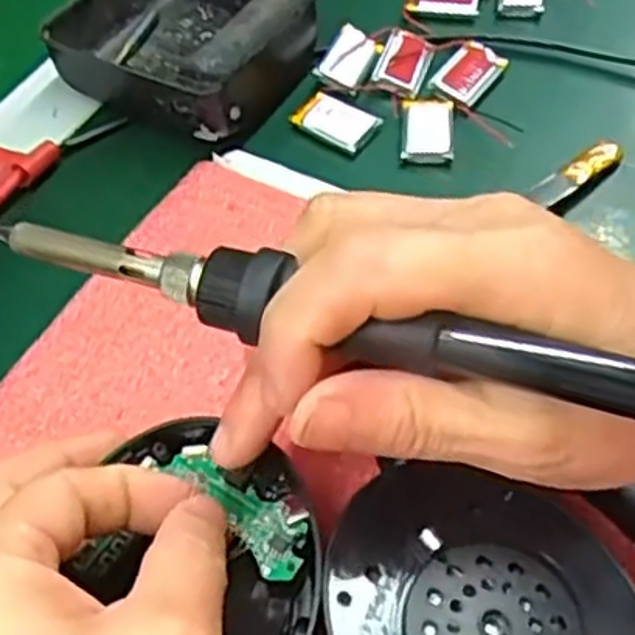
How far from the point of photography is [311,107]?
36.6cm

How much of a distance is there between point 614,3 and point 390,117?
4.44 inches

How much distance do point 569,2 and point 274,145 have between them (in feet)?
0.475

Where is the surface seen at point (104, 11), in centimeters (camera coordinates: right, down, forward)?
(-9.2, -13.3, 39.1)

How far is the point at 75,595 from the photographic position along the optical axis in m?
0.191

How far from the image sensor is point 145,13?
40.9 centimetres

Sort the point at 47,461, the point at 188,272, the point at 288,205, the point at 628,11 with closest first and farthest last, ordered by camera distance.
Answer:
the point at 188,272 → the point at 47,461 → the point at 288,205 → the point at 628,11

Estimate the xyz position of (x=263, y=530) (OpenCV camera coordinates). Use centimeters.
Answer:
(-1.5, 5.7, 24.6)

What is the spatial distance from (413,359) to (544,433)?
0.033 m

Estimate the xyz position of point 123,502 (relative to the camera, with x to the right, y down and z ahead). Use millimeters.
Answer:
(-48, 46, 227)

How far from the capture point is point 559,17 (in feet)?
1.278

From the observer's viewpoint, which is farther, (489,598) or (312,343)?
(489,598)

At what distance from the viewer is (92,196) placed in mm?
354

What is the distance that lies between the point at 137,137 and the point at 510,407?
210mm

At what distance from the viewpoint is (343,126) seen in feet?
1.171

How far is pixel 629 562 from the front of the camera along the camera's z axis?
0.823 feet

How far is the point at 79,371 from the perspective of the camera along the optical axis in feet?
0.974

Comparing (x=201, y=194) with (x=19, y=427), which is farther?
(x=201, y=194)

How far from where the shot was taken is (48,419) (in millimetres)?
288

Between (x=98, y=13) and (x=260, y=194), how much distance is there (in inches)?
4.90

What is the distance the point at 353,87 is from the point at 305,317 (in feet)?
0.659

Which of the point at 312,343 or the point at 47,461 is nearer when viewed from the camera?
the point at 312,343

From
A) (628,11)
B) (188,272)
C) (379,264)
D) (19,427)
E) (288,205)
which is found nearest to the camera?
(379,264)
